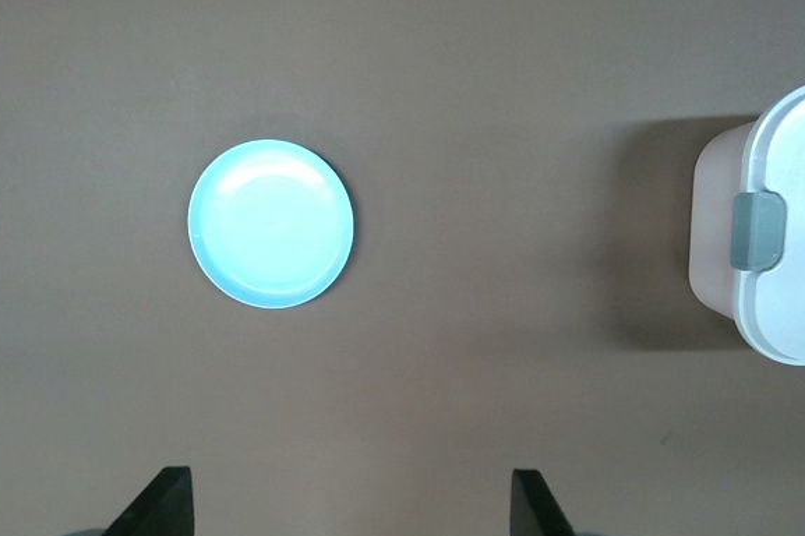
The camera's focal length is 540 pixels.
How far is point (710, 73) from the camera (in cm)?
56.0
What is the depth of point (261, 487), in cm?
66.9
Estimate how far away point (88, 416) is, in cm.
66.2
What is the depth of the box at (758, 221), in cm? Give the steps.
Physical size ~ 19.4 cm
Edges: (758, 120), (758, 351)
Size in the image = 351 - 120 = 231 px
Depth = focal length * physical size / size in the image = 540 * 19.4 / 231 = 45.4 cm
